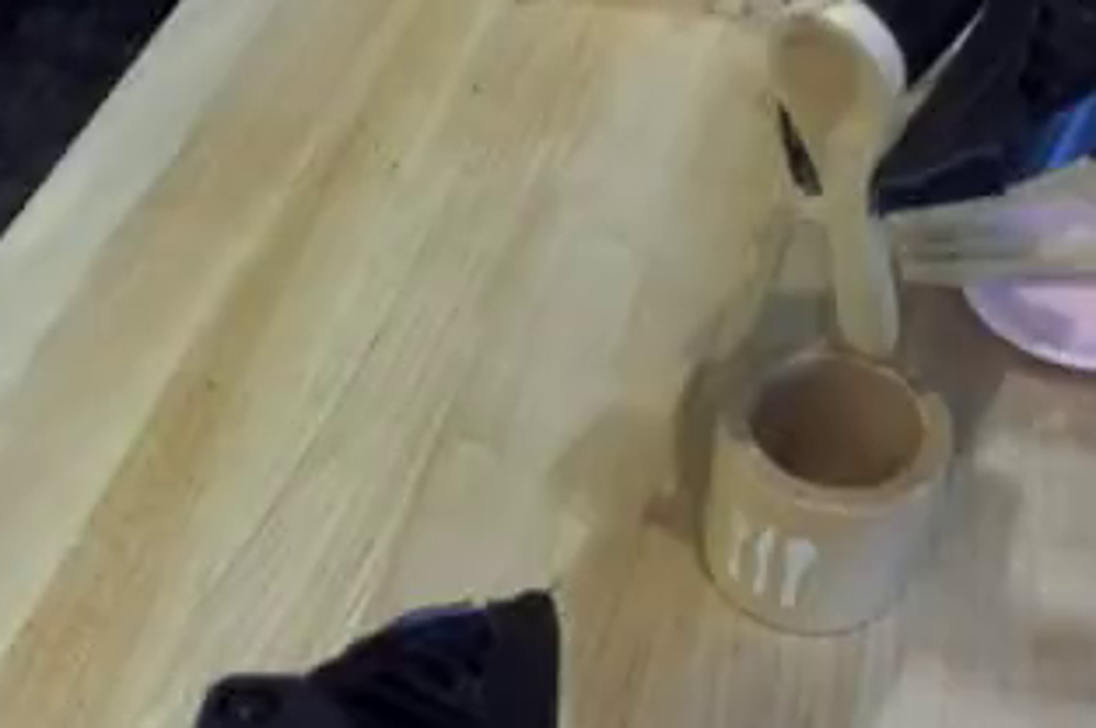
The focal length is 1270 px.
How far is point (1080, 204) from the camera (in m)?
0.44
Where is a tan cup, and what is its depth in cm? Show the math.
Location: (831, 442)
Edges: (714, 466), (928, 518)
Apparent size = sqrt((928 - 714)^2 + (518 - 466)^2) = 220 px
True size ≈ 5.5 cm
Depth = focal length * true size / apparent size = 1270 * 5.5 / 220 = 31.8 cm
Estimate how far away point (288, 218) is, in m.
0.46
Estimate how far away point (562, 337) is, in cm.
42.0
